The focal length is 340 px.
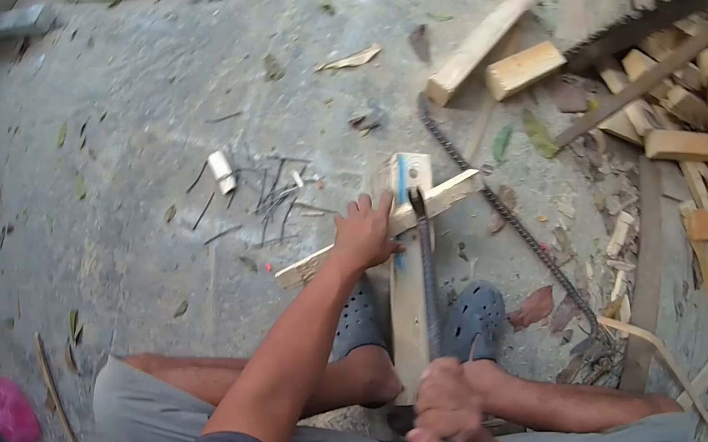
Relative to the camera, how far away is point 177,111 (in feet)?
2.350

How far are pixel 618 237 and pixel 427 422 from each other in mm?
743

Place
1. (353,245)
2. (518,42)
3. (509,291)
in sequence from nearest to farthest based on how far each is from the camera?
(353,245), (509,291), (518,42)

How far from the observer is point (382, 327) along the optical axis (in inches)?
25.24

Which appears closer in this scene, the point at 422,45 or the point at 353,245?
the point at 353,245

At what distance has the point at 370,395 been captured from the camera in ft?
1.727

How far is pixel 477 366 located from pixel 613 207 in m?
0.590

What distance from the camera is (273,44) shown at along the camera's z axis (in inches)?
29.19

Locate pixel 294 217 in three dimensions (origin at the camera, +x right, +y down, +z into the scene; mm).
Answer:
(-122, -7, 692)

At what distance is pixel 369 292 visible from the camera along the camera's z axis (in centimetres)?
65.0

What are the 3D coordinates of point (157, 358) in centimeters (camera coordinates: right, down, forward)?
(-24.3, 17.2, 34.5)

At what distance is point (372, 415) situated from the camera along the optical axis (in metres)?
0.652

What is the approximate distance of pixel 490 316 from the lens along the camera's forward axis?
60.5 centimetres

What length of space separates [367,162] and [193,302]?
0.482m

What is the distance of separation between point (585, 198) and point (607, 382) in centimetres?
51.2

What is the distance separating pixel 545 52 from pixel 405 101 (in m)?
0.404

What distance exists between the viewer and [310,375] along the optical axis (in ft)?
1.211

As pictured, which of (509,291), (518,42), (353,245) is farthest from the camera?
(518,42)

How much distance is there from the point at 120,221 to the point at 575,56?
1.193m

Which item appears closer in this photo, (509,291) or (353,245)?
(353,245)

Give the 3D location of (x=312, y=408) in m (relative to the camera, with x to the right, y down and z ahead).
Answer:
(-0.073, 0.304, 0.492)

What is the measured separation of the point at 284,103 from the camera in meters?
0.727
